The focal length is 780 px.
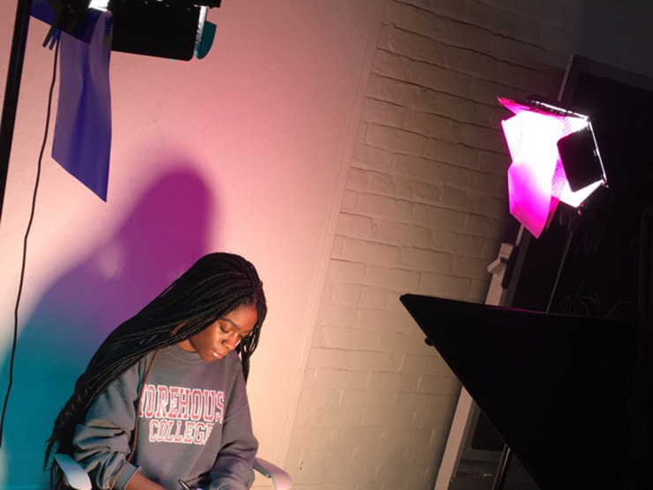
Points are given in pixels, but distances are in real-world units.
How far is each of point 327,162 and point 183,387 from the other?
100 cm

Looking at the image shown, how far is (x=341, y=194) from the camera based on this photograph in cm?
287

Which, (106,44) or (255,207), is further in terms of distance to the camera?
(255,207)

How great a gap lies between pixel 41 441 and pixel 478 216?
1830mm

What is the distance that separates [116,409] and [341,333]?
3.63 feet

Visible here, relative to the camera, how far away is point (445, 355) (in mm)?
1167

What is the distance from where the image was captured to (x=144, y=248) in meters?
2.64

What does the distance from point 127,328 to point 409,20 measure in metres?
1.50

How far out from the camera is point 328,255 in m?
2.91

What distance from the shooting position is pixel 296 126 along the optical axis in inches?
108

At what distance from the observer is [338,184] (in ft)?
9.37

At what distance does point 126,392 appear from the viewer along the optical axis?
215 centimetres

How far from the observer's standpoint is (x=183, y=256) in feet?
8.84

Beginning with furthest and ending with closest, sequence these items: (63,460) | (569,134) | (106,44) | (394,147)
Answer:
1. (394,147)
2. (569,134)
3. (63,460)
4. (106,44)

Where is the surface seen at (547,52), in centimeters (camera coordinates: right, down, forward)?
(88, -76, 309)

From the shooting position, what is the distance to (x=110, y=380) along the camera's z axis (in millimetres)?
2143

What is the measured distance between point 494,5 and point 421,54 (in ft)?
1.18

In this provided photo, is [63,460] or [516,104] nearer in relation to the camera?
[63,460]

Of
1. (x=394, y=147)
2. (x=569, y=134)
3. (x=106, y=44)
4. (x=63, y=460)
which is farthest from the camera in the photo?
(x=394, y=147)

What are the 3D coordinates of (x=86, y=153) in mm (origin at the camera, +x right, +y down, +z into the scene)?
(-498, -191, 1619)

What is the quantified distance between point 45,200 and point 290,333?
995 millimetres

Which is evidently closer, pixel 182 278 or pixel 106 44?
pixel 106 44

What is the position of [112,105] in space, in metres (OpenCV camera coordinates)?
(-0.69, -0.45, 2.51)
